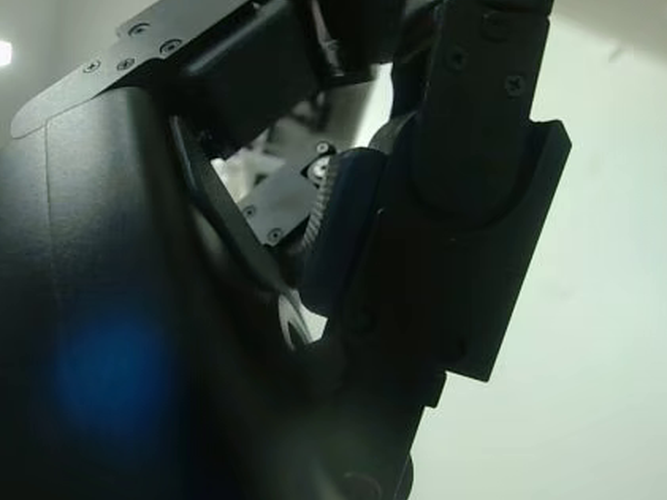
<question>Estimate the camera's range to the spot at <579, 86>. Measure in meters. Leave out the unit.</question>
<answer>0.283</answer>
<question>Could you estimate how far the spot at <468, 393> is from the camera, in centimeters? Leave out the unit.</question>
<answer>33.2</answer>
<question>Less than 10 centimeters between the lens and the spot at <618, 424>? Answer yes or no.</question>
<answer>No</answer>
